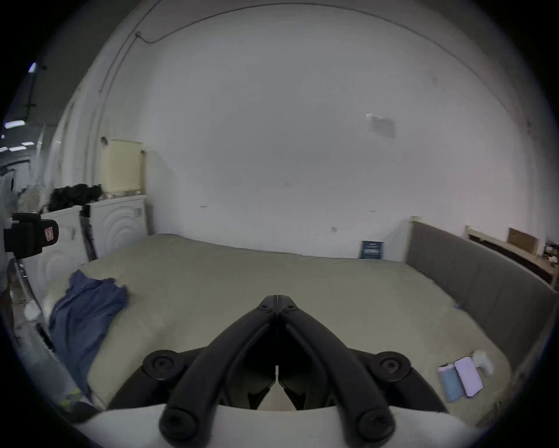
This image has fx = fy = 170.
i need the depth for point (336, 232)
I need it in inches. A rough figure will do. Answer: I'd estimate 43 in.
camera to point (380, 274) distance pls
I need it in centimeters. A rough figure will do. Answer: It's roughly 78 cm from the lens.
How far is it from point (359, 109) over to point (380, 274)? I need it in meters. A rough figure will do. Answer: I get 1.09 m.
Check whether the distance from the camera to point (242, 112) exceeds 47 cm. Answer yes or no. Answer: yes
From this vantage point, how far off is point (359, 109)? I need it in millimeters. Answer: 891 mm.
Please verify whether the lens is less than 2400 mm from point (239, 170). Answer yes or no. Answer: yes
